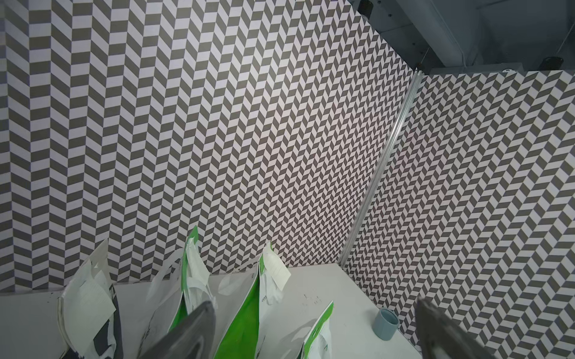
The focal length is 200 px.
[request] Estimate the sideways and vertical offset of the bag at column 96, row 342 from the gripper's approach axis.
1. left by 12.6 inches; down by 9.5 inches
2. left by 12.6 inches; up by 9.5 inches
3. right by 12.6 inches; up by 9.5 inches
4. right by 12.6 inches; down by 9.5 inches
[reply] 1
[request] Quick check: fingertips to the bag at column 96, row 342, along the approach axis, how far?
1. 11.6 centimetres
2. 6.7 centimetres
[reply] 1
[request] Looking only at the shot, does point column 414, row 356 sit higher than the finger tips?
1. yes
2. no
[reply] 2
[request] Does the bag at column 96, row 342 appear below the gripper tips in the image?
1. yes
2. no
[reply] 1
